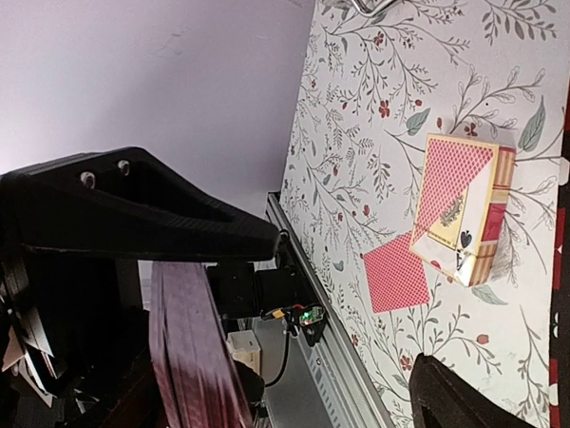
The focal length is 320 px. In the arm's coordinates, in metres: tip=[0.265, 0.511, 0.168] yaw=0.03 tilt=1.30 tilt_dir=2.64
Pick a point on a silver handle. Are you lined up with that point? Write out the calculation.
Silver handle: pixel (393, 1)
Spot straight below the gripper: (544, 305)
Gap right in the picture: about -0.095 m
Gap up in the picture: about 0.259 m
Picture right, in the arm's axes = (cos(yaw), sin(yaw)) = (cos(0.03), sin(0.03)) = (1.000, 0.030)
Picture up, in the arm's axes = (-sin(yaw), cos(yaw)) = (-0.030, 1.000)
Move = gap right * picture right + gap up * picture up = -0.095 * (1.000, 0.030) + 0.259 * (-0.030, 1.000) = (-0.103, 0.256) m
Target = tip + move = (0.265, 0.511) + (-0.103, 0.256) = (0.162, 0.767) m
Distance to move = sqrt((-0.103)^2 + 0.256^2) = 0.276 m
Lined up (within 0.02 m)? 0.276 >= 0.02, so no
